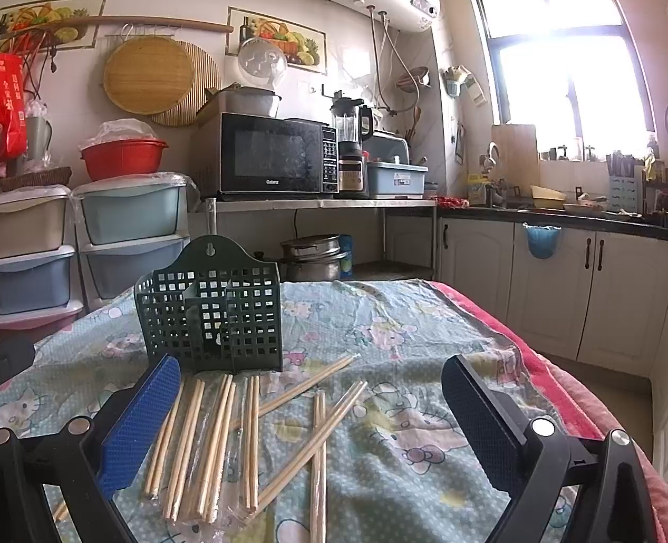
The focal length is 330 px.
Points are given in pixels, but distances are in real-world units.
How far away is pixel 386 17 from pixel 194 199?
5.242 feet

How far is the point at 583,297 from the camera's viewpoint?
1095 mm

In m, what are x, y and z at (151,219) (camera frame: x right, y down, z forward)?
(-0.515, -0.150, 0.808)

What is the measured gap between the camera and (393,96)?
5.993ft

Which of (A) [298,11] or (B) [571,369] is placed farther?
(A) [298,11]

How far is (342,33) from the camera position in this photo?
152.9cm

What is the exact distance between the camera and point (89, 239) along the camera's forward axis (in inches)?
28.55

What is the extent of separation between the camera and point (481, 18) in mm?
1644

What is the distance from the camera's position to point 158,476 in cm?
18.4

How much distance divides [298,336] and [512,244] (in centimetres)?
125.5

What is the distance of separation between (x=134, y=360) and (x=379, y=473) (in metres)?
0.345

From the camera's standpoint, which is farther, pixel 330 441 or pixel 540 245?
pixel 540 245

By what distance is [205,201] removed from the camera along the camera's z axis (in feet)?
2.830

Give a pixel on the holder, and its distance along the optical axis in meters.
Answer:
[209, 312], 0.355 meters

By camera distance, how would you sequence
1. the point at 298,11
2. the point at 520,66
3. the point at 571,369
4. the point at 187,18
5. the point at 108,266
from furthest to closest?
1. the point at 520,66
2. the point at 298,11
3. the point at 571,369
4. the point at 187,18
5. the point at 108,266

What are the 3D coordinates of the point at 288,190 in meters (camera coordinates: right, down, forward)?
(-0.153, -0.273, 1.064)

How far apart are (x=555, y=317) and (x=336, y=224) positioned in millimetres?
1197

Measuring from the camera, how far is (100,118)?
86.9 cm
